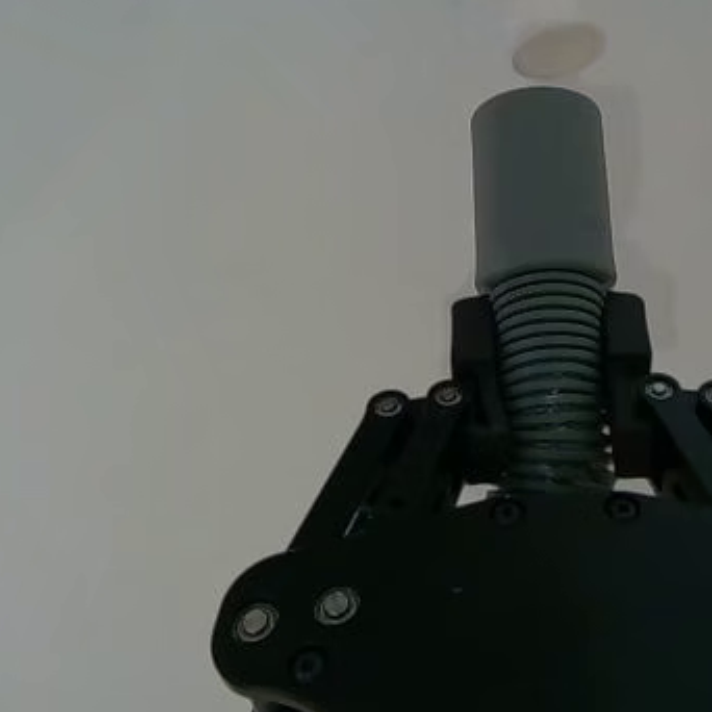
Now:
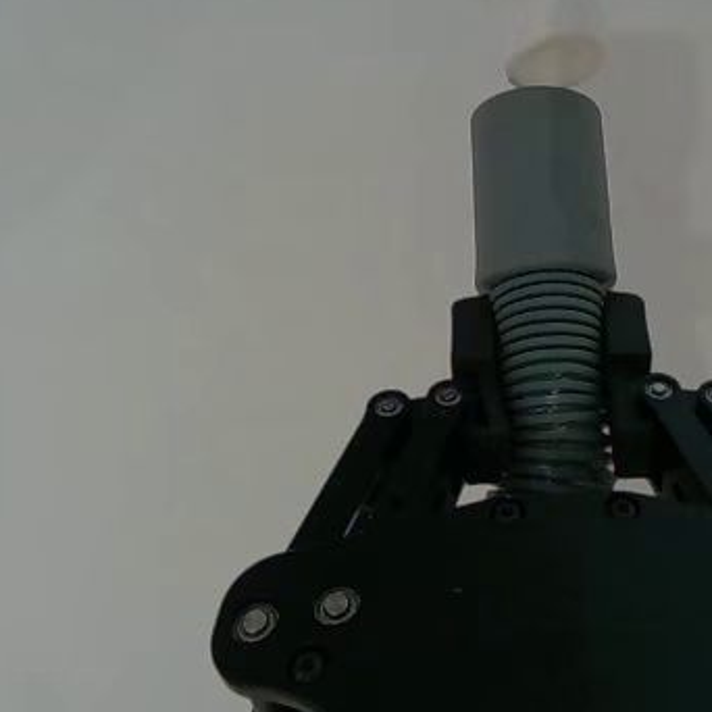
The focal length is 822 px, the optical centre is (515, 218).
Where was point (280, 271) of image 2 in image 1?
[262, 280]
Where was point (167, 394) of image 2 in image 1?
[146, 404]
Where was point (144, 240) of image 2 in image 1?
[123, 248]
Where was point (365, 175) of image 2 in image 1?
[347, 185]
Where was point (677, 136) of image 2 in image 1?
[651, 150]
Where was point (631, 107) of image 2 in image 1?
[606, 122]
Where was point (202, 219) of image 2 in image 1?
[183, 228]
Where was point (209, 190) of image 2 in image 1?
[189, 199]
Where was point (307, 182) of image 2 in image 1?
[289, 191]
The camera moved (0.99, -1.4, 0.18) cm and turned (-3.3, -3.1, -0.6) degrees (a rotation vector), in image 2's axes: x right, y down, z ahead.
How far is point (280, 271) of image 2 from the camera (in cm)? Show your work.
Match in image 1: (262, 280)
Lens distortion: small
Corrected for the turn = (262, 280) rotated by (3.3, 3.1, 0.6) degrees = (310, 230)
Parallax in y = 230 − 271 = -41 px
Pixels from centre = 230 − 218 = 12 px
Depth = (focal length × move down − pixels from centre × move ahead) ÷ parallax = (822 × (-1.4) − 12 × 0.18) ÷ (-41) = (-1150.8 − 2.16) ÷ (-41) = -1152.96 ÷ (-41) = 28.1 cm
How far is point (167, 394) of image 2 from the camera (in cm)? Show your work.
Match in image 1: (146, 404)
Lens distortion: small
Corrected for the turn = (146, 404) rotated by (3.3, 3.1, 0.6) degrees = (200, 348)
Parallax in y = 348 − 394 = -46 px
Pixels from centre = 348 − 218 = 130 px
Depth = (focal length × move down − pixels from centre × move ahead) ÷ parallax = (822 × (-1.4) − 130 × 0.18) ÷ (-46) = (-1150.8 − 23.4) ÷ (-46) = -1174.2 ÷ (-46) = 25.5 cm
